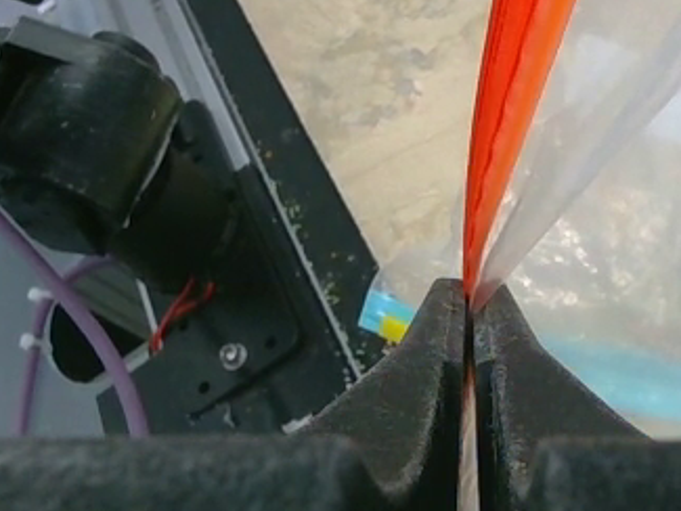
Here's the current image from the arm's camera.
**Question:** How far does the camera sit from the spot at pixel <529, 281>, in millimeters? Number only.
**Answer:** 350

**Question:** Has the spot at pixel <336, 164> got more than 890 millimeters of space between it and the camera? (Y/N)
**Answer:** N

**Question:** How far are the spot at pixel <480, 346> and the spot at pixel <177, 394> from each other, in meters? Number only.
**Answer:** 0.346

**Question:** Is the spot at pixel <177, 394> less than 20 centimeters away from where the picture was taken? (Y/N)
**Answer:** N

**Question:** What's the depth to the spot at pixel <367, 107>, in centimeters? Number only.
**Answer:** 47.4

